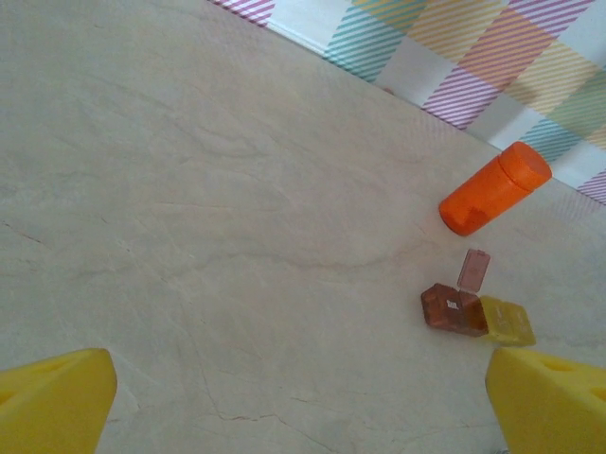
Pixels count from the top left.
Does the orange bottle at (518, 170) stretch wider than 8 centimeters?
No.

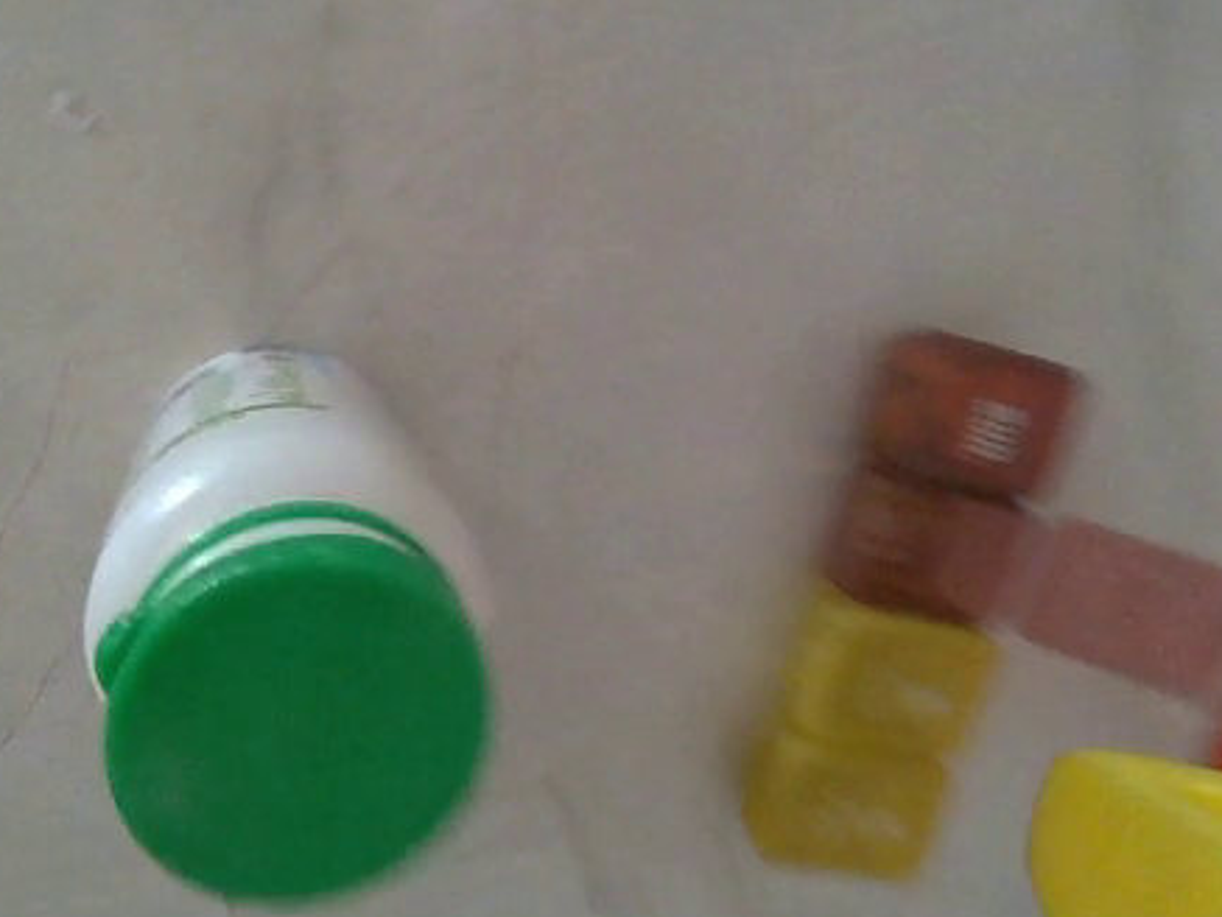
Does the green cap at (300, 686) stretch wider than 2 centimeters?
Yes.

